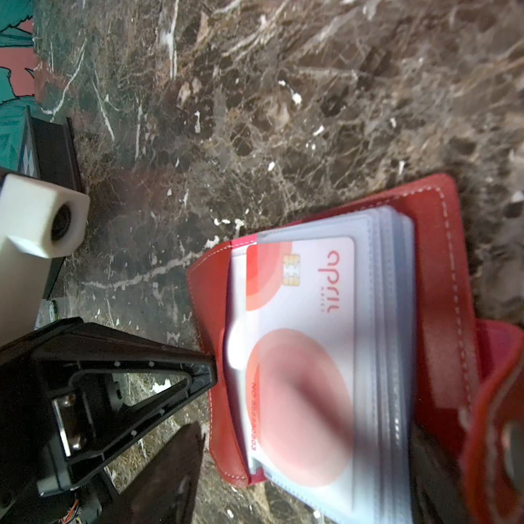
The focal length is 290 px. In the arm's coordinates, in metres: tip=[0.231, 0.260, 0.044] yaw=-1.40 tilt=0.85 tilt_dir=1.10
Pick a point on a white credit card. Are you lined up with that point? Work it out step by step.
White credit card: at (309, 363)
Spot straight below the gripper: (303, 435)
Error right in the image ≈ 0.002 m
Error up in the image ≈ 0.023 m
Image right, in the arm's axes = (cos(yaw), sin(yaw)) = (cos(-1.40), sin(-1.40)) = (0.170, -0.985)
Image up, in the arm's axes = (-sin(yaw), cos(yaw)) = (0.985, 0.170)
Move = error right × image right + error up × image up = 0.002 × (0.170, -0.985) + 0.023 × (0.985, 0.170) = (0.023, 0.002) m
Target = tip + move = (0.231, 0.260) + (0.023, 0.002) = (0.254, 0.262) m
Distance to move = √(0.023² + 0.002²) = 0.023 m
Lined up (within 0.02 m)? 0.023 ≥ 0.02, so no
